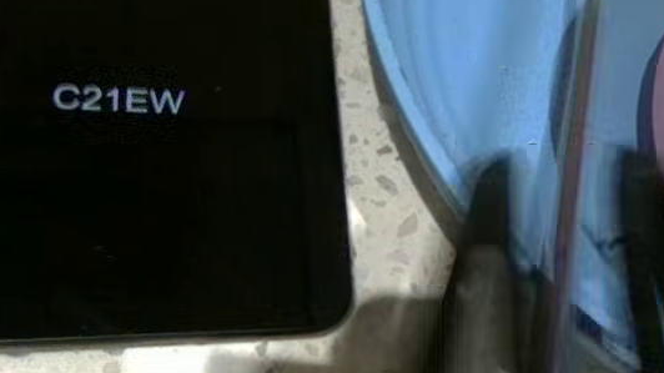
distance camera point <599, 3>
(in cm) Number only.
18.6
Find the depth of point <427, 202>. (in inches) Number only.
6.4
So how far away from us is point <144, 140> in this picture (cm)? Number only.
15.6
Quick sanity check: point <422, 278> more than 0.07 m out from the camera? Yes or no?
yes
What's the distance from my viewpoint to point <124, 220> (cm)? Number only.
14.9
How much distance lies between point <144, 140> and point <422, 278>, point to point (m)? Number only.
0.057
